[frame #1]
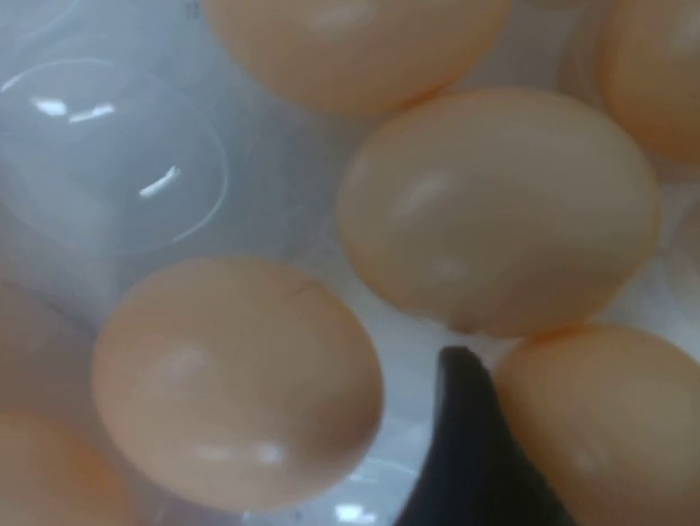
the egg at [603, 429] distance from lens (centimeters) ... 11
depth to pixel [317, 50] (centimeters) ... 12
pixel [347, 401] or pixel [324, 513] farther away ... pixel [324, 513]
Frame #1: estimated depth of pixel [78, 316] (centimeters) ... 15
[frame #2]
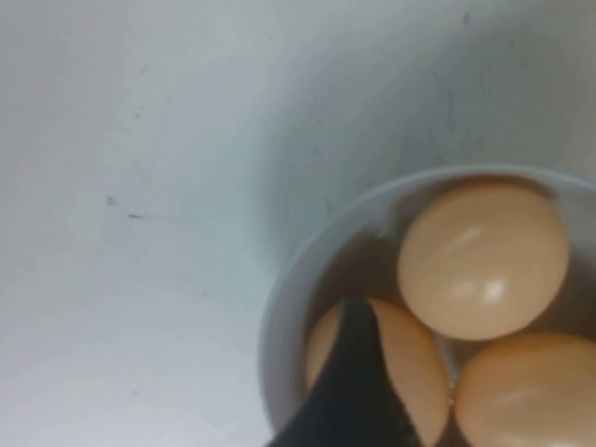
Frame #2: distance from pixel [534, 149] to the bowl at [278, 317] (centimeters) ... 10
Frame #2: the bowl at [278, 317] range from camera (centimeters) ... 18
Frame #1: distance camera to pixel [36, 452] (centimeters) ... 13
